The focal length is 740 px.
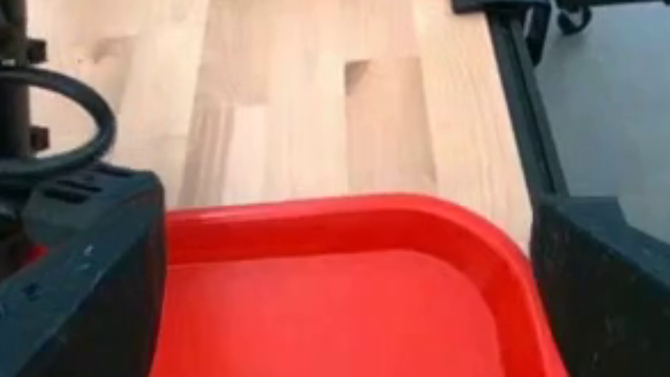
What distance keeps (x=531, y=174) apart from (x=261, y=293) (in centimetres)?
15.6

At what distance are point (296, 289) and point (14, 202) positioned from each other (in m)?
0.140

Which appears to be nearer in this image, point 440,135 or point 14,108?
point 14,108

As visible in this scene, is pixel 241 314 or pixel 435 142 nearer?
pixel 241 314

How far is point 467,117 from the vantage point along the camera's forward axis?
43.1 cm

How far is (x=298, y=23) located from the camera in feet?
1.621

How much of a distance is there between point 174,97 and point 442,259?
0.652 feet

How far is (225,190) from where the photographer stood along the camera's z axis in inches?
16.22

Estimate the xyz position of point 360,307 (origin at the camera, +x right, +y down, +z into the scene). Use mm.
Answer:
(11, 56, 363)

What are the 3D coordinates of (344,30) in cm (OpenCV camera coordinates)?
(0.6, -10.5, 48.5)

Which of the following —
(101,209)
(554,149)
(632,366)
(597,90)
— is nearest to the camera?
(632,366)

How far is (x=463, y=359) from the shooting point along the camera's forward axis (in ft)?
1.130

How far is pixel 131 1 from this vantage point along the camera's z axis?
1.722 feet

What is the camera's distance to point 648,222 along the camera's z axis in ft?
4.608

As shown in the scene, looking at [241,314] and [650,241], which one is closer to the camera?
[650,241]

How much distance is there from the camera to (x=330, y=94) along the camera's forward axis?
0.450 metres

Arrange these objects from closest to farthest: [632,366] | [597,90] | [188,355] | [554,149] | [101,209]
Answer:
[632,366], [101,209], [188,355], [554,149], [597,90]

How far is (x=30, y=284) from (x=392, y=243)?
307 mm

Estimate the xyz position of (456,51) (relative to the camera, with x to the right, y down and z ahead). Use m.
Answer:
(0.075, -0.087, 0.465)

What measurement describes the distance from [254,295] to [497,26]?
239 mm

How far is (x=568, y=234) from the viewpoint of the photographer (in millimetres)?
99

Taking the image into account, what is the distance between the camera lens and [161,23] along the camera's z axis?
1.664ft

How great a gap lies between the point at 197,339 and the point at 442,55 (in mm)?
229
